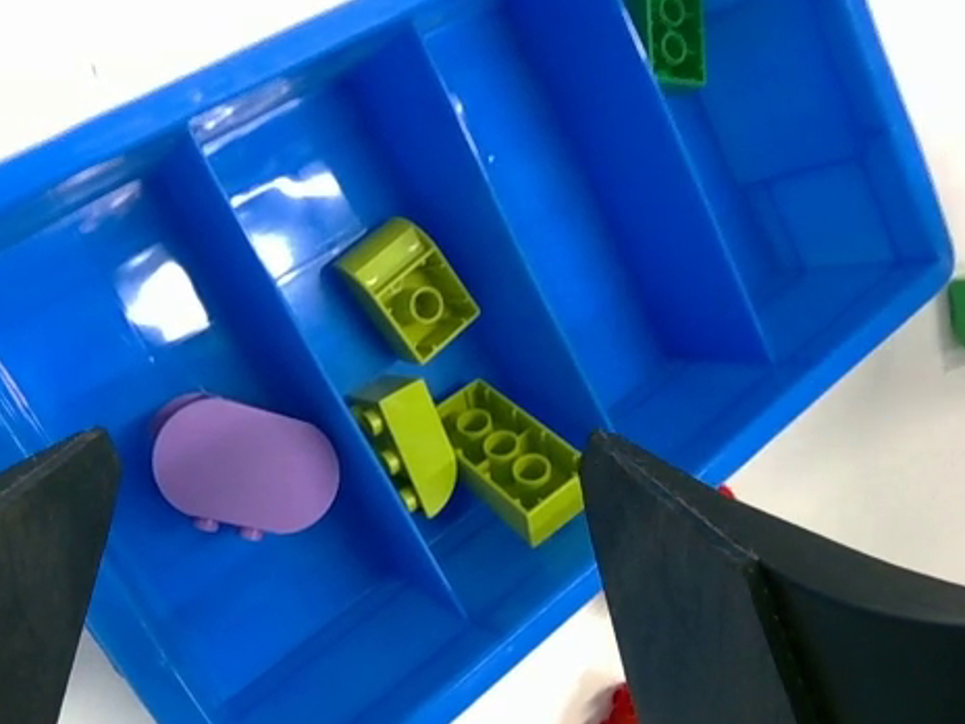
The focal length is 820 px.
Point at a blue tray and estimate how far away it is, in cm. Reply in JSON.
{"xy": [681, 261], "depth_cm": 33.6}
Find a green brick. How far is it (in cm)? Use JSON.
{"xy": [662, 1], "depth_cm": 34.6}
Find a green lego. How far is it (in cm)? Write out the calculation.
Position in the image: (412, 296)
Endpoints: (369, 236), (448, 341)
Apparent size = sqrt((448 - 369)**2 + (341 - 236)**2) = 131 px
Actual size ~ 4.9 cm
Depth = focal length * actual size / apparent size = 820 * 4.9 / 131 = 30.7 cm
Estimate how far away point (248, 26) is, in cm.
30.0
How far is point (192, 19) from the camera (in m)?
0.29
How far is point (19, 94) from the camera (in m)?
0.27
